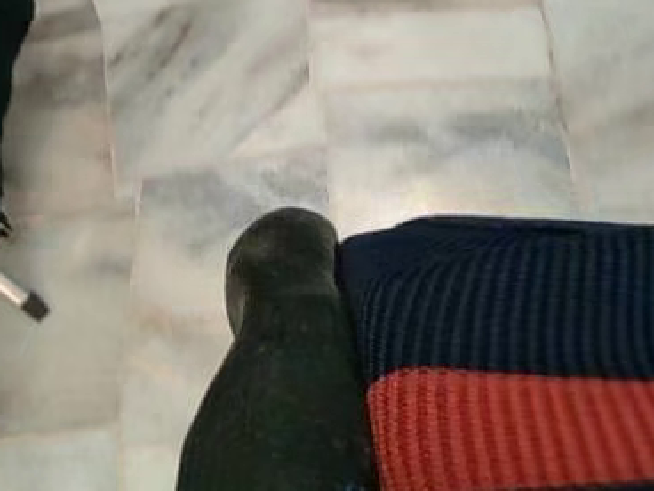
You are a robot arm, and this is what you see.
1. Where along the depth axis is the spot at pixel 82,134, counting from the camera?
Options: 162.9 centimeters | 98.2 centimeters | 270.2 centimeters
98.2 centimeters
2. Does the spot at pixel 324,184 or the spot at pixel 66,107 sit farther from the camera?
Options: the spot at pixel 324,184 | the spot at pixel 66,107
the spot at pixel 66,107
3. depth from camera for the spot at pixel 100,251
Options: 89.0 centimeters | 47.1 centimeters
89.0 centimeters
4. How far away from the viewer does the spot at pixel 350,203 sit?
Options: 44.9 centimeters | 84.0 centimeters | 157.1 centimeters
84.0 centimeters
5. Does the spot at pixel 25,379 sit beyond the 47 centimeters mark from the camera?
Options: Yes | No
Yes
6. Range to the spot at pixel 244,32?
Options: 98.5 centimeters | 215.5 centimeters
98.5 centimeters
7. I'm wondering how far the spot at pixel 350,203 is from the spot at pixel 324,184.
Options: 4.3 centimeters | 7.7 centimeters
4.3 centimeters
